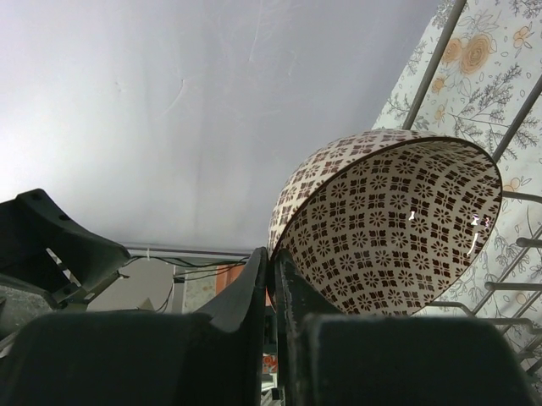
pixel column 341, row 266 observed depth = 19cm
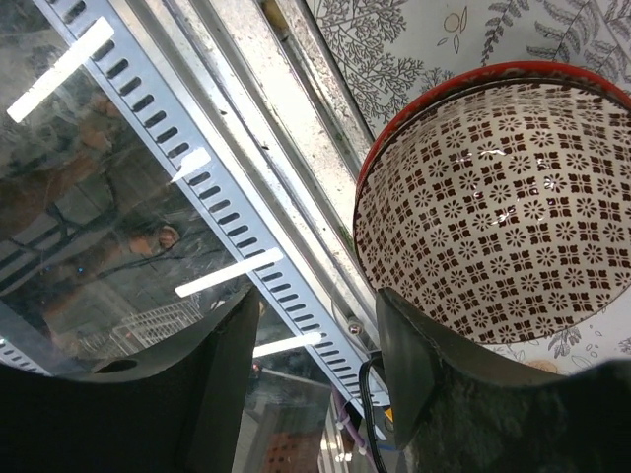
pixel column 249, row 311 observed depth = 13cm
